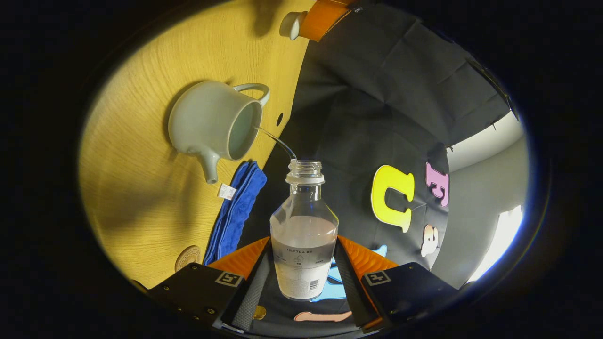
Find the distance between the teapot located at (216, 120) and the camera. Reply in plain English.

It's roughly 0.082 meters from the lens.

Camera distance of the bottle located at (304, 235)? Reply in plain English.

The depth is 0.093 meters.

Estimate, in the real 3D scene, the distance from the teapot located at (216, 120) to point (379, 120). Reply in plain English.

I get 0.755 meters.

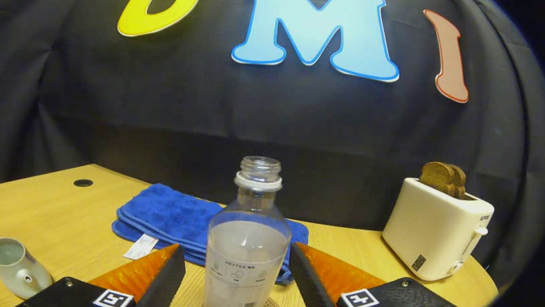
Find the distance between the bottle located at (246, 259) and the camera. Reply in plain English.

It's roughly 0.115 meters from the lens.

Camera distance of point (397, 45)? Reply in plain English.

The depth is 0.355 meters.

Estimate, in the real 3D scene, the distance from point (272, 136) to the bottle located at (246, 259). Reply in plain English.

I get 0.335 meters.

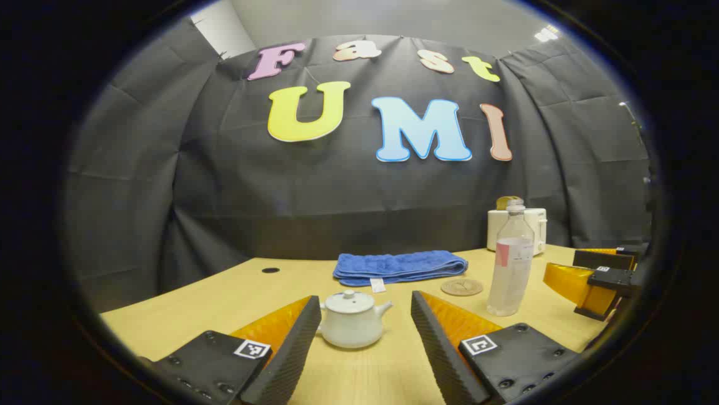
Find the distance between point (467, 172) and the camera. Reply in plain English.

It's roughly 0.705 meters from the lens.

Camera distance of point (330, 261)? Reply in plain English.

The depth is 0.693 meters.

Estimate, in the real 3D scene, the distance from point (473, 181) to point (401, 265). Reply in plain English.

I get 0.487 meters.

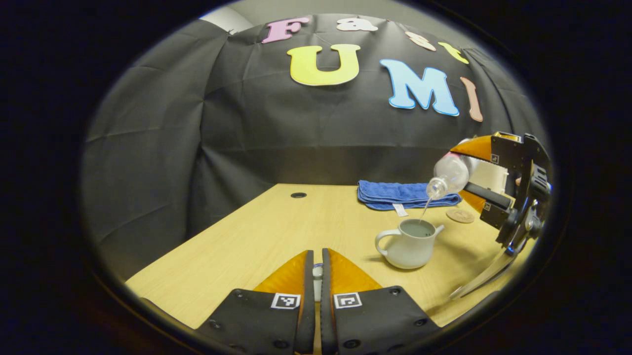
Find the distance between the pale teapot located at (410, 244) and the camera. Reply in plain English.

It's roughly 0.177 meters from the lens.

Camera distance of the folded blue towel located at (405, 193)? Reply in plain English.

The depth is 0.469 meters.

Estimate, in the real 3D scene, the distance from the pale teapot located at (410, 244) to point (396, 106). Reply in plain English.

I get 0.630 meters.

